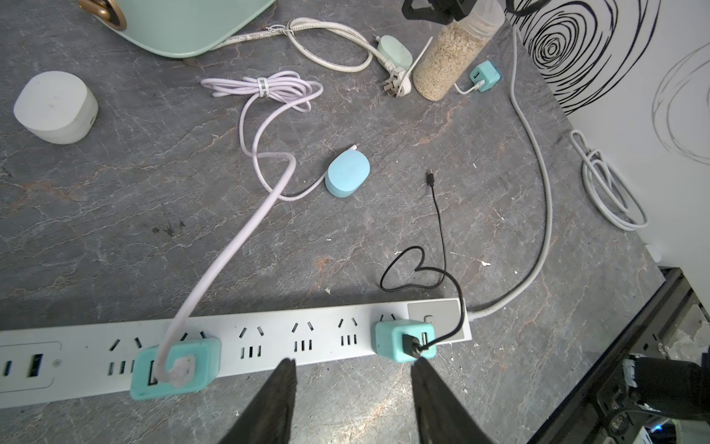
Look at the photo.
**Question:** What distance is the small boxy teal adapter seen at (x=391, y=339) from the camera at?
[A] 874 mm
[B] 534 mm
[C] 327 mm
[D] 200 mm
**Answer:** D

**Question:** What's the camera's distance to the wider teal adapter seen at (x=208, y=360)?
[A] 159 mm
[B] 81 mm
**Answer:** A

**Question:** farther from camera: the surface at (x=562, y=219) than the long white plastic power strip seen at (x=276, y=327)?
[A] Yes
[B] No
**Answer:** A

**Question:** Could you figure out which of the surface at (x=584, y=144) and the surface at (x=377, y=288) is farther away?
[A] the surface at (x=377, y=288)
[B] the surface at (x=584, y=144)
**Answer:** B

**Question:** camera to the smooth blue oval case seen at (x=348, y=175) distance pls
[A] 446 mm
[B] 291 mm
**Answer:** B

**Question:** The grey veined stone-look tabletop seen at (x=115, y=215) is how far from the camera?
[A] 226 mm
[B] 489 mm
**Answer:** A

